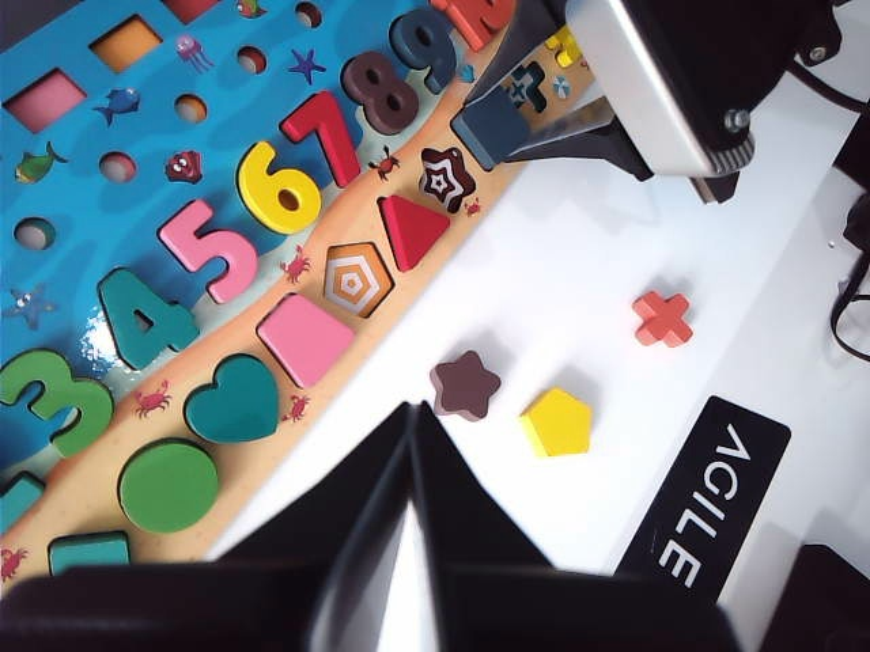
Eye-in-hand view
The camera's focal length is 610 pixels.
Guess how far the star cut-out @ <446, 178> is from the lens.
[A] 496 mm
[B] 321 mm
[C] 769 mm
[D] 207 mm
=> [B]
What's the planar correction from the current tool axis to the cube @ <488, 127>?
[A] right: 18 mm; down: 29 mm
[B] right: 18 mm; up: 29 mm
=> [B]
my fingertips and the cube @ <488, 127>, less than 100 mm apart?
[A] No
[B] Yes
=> [A]
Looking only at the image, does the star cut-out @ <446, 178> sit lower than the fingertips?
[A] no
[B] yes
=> [A]
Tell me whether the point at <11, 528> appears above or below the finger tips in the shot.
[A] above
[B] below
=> [B]
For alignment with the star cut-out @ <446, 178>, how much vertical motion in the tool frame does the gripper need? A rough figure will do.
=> up: 5 mm
